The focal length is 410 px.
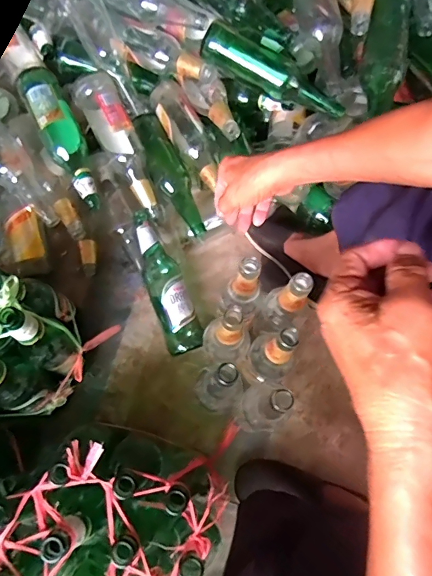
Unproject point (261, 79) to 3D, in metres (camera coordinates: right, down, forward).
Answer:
(0.076, -0.351, 0.693)

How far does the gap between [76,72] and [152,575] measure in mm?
853

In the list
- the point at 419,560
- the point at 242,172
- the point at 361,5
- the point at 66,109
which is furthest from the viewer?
the point at 66,109

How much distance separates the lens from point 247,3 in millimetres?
670

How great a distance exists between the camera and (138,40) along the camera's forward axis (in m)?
0.813

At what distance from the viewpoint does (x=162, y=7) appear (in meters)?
0.747

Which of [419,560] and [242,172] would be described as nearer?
[419,560]

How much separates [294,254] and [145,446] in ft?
1.329

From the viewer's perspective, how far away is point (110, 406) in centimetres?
70.1

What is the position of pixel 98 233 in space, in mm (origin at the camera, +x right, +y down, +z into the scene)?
(-226, -104, 793)

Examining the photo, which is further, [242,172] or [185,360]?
[185,360]

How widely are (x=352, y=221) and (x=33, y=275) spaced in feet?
1.751

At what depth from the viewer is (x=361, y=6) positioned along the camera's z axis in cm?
63.9

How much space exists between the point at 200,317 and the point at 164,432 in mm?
211

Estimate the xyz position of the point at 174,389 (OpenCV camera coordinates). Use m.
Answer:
(-0.073, 0.178, 0.723)

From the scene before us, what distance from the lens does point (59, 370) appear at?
0.652 metres

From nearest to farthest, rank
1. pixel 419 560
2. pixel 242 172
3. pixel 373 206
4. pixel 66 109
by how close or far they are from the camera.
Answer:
1. pixel 419 560
2. pixel 242 172
3. pixel 373 206
4. pixel 66 109

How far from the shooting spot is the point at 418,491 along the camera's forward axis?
20.9 cm

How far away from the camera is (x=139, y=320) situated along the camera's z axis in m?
0.746

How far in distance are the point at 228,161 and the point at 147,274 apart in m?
0.292

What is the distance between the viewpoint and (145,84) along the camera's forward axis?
837 millimetres

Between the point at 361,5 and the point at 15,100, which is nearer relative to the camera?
the point at 361,5

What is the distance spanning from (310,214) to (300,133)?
14.9cm
